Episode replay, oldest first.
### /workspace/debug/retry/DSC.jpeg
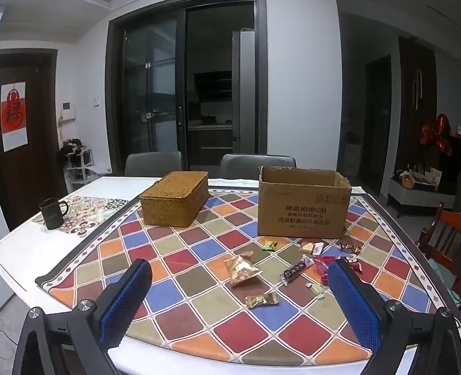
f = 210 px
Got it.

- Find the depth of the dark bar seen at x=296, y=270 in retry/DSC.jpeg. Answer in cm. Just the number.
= 39.5
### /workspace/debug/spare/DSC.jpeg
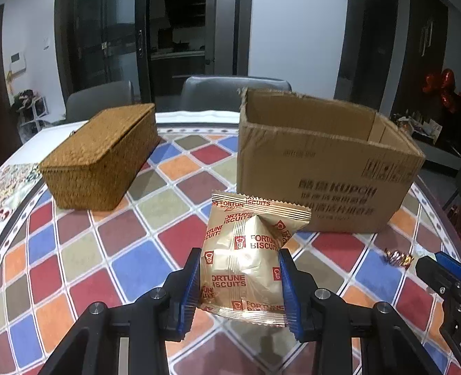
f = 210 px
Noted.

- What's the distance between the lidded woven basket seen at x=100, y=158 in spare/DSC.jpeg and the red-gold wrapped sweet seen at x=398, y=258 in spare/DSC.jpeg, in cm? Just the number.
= 44.3
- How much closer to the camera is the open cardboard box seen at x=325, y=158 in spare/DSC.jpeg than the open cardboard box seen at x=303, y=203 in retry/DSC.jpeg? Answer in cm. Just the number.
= 29.1
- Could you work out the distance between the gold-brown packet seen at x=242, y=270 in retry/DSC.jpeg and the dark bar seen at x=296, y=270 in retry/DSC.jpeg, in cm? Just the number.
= 11.1
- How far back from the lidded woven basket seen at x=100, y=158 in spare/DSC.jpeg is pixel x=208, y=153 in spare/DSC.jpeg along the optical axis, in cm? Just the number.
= 17.7
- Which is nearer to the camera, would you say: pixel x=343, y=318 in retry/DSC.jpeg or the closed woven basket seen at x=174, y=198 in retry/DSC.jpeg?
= pixel x=343, y=318 in retry/DSC.jpeg
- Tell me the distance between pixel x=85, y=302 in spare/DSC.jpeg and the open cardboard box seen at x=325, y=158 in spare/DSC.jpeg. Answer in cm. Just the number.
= 31.9
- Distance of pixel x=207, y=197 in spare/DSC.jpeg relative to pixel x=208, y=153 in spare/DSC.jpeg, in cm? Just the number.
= 13.5
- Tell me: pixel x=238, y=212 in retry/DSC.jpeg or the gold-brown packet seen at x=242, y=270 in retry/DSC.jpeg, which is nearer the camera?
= gold-brown packet seen at x=242, y=270 in retry/DSC.jpeg
